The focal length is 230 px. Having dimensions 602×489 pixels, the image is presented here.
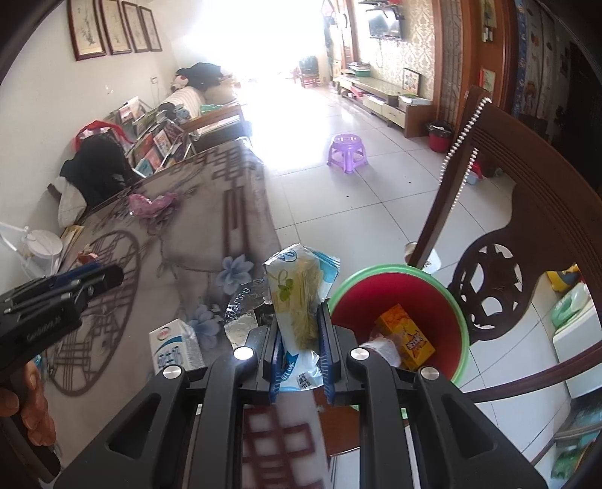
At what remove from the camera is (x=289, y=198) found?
1572 millimetres

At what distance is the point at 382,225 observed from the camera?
51.19 inches

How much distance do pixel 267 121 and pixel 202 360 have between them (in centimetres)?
312.0

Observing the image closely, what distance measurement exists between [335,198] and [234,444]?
5.058 feet

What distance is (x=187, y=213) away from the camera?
1.398 feet

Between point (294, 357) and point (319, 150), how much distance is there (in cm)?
210.4

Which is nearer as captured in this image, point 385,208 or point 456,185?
point 456,185

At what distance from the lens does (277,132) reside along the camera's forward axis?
7.792 ft

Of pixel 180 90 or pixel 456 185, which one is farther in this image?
pixel 180 90

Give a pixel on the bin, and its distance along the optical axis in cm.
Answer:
(432, 309), 36.8 cm

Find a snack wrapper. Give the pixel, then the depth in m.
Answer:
(297, 297), 0.100 m

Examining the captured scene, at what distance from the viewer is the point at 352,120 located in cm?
236.0

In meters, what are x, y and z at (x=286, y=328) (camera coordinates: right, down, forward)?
(-0.007, 0.033, 0.099)

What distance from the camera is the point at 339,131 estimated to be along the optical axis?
217.6 cm

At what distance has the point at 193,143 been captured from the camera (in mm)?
1691

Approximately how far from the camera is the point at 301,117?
2.60 metres

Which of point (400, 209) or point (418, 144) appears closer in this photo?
point (400, 209)

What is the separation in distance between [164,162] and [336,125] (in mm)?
1879

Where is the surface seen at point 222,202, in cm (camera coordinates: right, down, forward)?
(-15.4, -10.1, 42.6)
